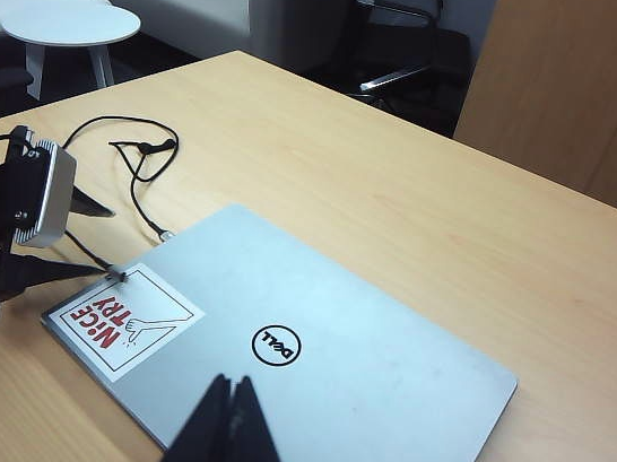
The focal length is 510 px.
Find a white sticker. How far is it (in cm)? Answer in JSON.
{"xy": [116, 323], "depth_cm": 42.2}
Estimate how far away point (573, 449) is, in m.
0.389
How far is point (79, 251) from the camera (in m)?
0.513
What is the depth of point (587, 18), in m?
1.617
